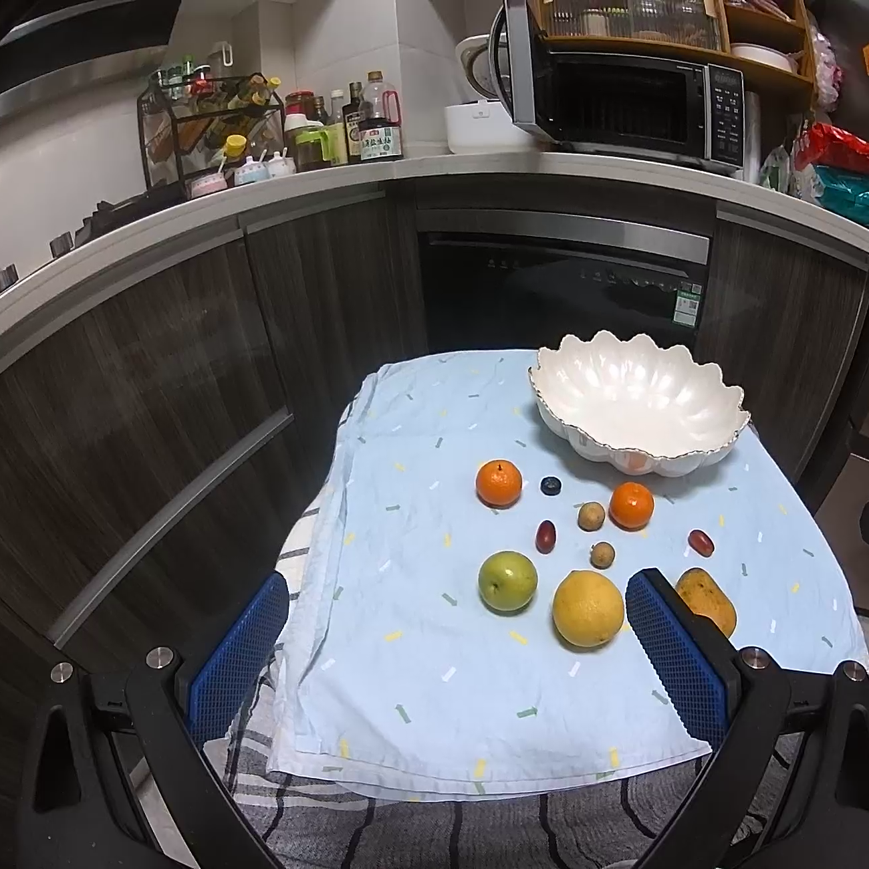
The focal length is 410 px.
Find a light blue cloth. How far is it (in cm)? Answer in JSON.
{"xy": [412, 692], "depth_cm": 26.8}
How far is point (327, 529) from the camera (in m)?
0.40
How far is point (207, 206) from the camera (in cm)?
39.9
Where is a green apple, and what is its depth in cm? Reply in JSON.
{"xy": [508, 574], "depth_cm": 30.3}
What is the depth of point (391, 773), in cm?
21.1
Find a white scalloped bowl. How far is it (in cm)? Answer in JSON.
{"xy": [634, 406], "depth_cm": 53.0}
